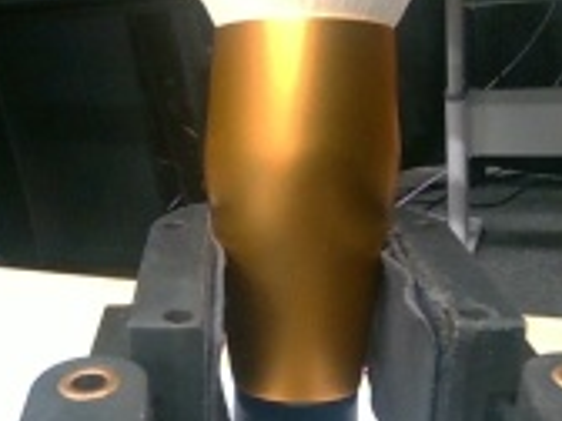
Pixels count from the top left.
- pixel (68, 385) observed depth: 71 millimeters
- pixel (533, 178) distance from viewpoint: 2058 millimeters
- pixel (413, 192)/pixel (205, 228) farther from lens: pixel (413, 192)
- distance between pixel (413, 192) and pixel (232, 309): 1922 millimeters
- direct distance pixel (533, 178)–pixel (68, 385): 2115 millimeters
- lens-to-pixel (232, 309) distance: 98 millimeters
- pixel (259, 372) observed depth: 97 millimeters
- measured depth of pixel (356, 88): 91 millimeters
